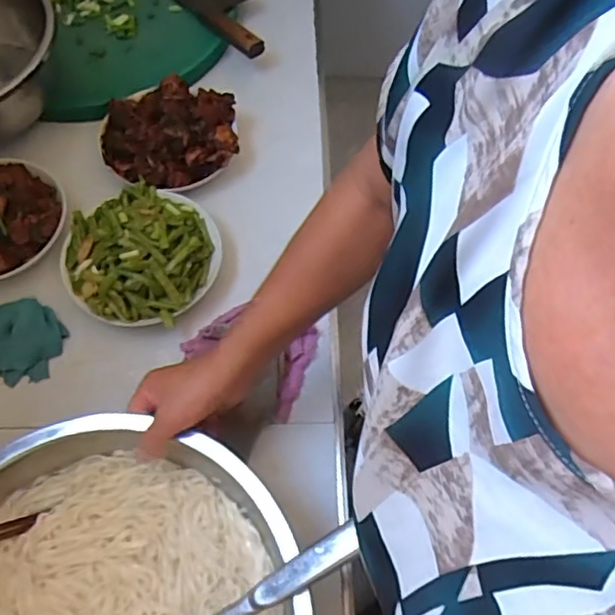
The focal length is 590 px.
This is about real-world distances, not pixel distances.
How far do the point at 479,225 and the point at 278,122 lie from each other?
25.38 inches

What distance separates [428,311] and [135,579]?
1.272 ft

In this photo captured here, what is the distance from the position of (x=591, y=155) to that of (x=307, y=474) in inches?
19.96

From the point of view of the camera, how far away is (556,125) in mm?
199

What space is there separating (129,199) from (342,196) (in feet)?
1.144

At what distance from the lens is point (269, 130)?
2.647 feet

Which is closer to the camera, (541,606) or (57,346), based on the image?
(541,606)

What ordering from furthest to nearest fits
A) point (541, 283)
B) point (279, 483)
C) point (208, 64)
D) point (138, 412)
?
point (208, 64), point (279, 483), point (138, 412), point (541, 283)

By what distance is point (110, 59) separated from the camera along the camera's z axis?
0.834 m

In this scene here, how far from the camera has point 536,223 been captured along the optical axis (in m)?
0.209

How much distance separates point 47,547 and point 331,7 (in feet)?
4.664

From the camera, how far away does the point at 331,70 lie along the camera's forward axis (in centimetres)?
171.4

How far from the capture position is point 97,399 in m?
0.645

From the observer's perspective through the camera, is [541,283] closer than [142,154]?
Yes

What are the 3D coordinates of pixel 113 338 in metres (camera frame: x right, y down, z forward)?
(-0.212, 0.033, 0.651)

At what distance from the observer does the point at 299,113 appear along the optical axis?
0.841 meters

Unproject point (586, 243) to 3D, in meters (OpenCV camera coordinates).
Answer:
(0.091, -0.021, 0.192)

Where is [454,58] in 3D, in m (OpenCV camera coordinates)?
(0.065, -0.111, 0.256)

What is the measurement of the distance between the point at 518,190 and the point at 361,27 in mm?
1580

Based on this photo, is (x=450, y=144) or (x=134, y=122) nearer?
(x=450, y=144)

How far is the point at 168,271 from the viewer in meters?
0.651

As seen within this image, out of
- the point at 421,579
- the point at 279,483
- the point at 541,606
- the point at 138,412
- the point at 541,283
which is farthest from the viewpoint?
the point at 279,483

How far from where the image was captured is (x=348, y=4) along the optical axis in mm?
1515
